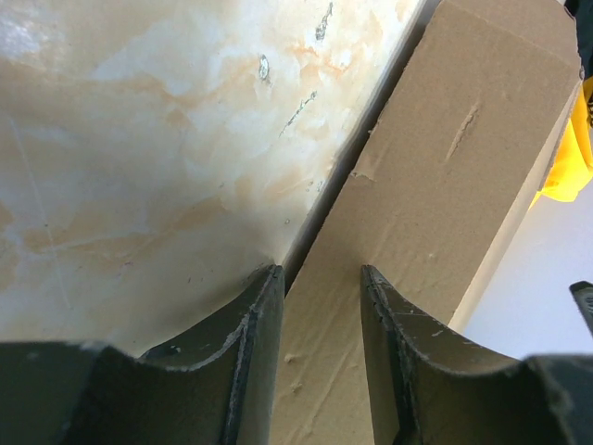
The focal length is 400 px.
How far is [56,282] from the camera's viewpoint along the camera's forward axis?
8.2 centimetres

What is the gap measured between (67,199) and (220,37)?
1.80 inches

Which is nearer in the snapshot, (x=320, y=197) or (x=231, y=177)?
(x=231, y=177)

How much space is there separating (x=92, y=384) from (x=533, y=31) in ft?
0.548

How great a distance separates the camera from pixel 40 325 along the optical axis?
8.3 centimetres

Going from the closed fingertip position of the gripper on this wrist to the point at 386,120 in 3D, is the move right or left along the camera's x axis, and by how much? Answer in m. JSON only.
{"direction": "right", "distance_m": 0.026}

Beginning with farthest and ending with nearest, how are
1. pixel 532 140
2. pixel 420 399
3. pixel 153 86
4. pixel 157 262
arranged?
pixel 532 140 > pixel 157 262 > pixel 153 86 > pixel 420 399

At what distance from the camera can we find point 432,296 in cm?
14.4

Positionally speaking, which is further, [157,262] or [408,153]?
[408,153]

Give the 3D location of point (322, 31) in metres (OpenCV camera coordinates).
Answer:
(0.008, -0.054, 0.113)

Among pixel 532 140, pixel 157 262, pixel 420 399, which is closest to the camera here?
pixel 420 399

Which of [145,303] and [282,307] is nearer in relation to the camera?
[145,303]

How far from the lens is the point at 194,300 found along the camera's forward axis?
0.394 ft

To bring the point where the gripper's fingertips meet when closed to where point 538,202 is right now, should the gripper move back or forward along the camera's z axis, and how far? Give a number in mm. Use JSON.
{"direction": "forward", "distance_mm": 519}

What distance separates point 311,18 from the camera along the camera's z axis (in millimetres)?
106

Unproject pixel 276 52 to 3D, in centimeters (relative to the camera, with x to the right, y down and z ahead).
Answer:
(-0.5, -4.3, 10.2)

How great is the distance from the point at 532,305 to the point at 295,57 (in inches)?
28.55

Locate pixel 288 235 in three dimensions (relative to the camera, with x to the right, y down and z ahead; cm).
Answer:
(-0.3, 0.5, 14.8)

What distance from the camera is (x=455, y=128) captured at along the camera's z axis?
0.145m

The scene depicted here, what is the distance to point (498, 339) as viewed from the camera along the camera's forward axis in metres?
0.702

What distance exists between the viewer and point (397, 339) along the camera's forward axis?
80 mm

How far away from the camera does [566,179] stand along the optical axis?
17.64 inches

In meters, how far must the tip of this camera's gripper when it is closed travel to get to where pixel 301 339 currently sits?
0.030

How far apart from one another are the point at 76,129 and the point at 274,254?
8.5 cm

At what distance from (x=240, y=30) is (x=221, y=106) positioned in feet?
0.057

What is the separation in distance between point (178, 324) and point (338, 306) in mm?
62

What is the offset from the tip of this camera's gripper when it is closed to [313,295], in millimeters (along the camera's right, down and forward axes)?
(-2, 9, 9)
